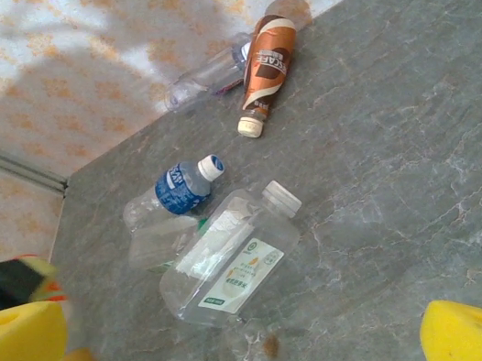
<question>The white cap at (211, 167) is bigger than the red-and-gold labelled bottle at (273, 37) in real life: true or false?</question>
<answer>false</answer>
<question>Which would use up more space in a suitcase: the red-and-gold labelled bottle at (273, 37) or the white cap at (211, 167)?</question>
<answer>the red-and-gold labelled bottle</answer>
